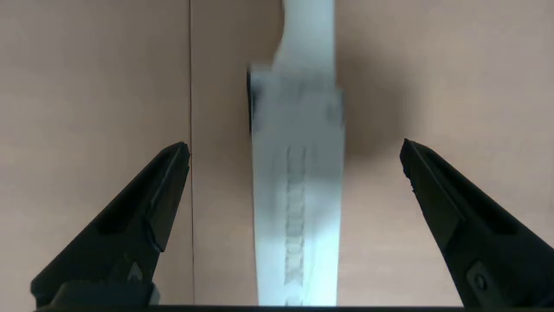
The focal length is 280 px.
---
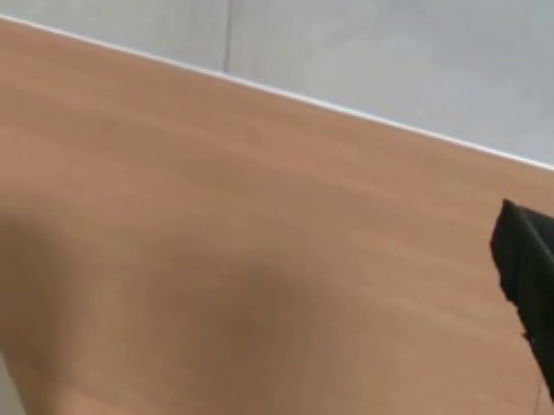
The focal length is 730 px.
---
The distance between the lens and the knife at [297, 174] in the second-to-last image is 16 centimetres.
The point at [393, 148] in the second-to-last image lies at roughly 16 centimetres from the camera.
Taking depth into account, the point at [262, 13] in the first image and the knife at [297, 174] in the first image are 9 centimetres apart.
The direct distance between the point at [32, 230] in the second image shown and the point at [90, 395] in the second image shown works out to 17 centimetres.
